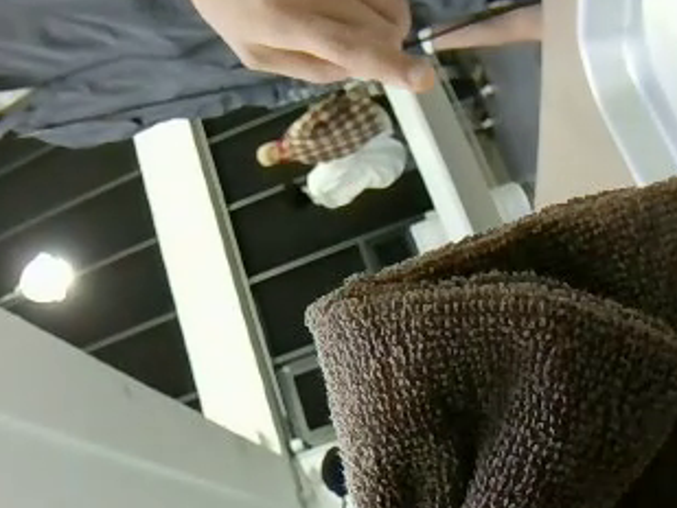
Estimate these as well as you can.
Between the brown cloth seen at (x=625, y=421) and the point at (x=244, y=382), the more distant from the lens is the point at (x=244, y=382).
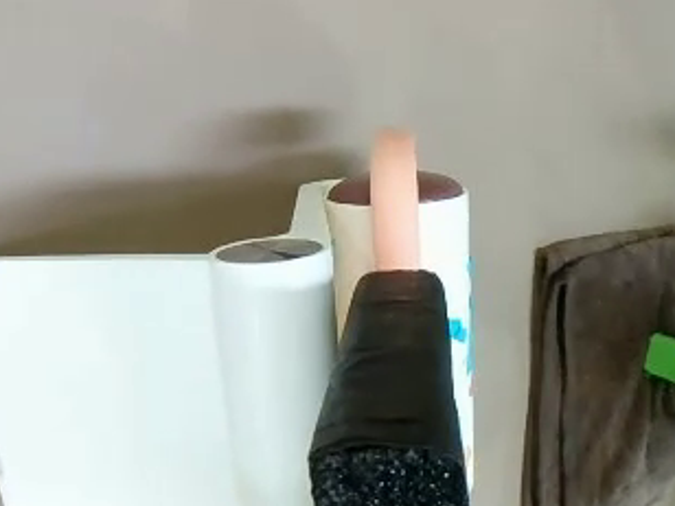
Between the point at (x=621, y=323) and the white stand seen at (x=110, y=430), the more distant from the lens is the point at (x=621, y=323).
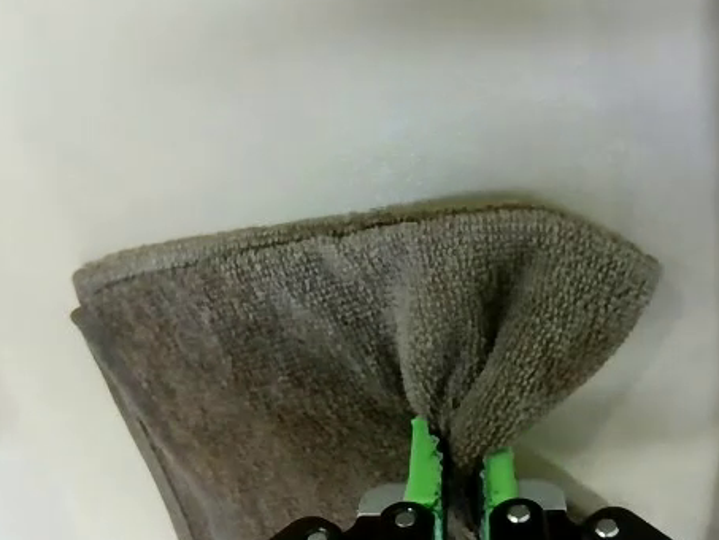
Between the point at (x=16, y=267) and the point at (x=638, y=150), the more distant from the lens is the point at (x=16, y=267).
